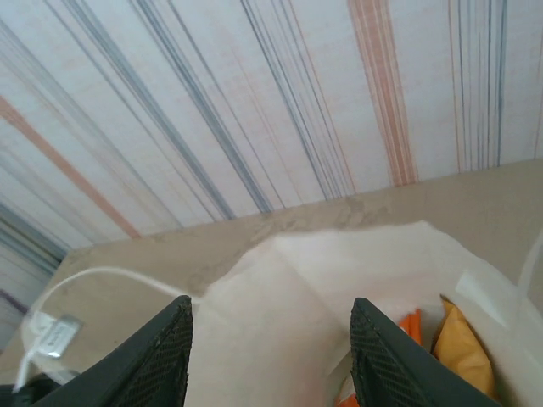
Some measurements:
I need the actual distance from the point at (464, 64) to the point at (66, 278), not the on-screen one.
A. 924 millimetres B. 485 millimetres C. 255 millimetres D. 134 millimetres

A

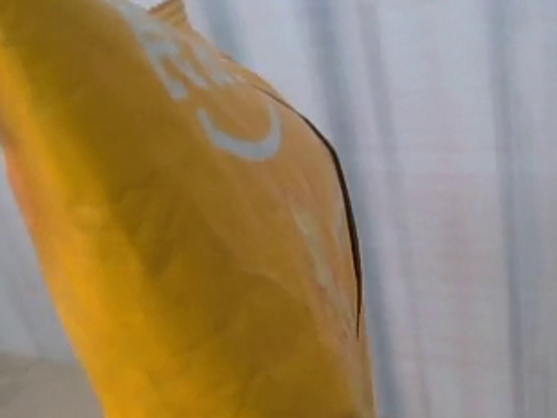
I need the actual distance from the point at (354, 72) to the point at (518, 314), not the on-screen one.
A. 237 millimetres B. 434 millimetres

A

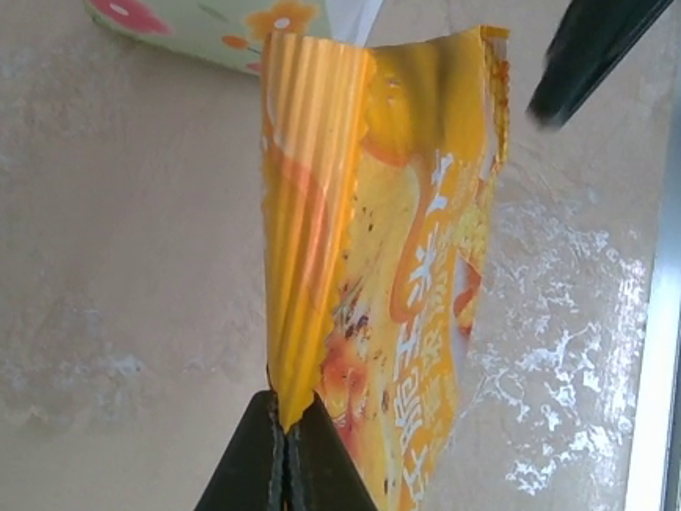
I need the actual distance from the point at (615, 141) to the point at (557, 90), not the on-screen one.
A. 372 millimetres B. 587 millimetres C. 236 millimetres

A

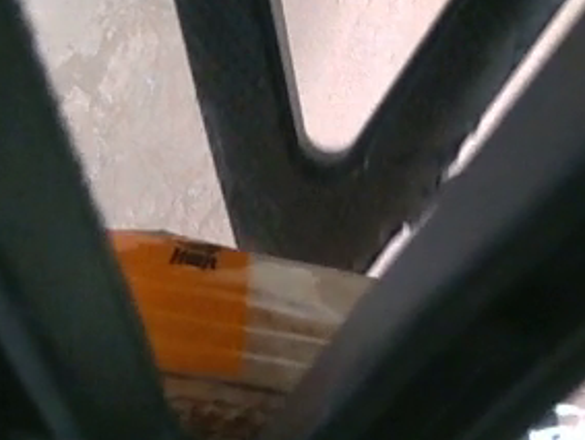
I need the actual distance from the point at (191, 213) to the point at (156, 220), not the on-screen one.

19 millimetres.

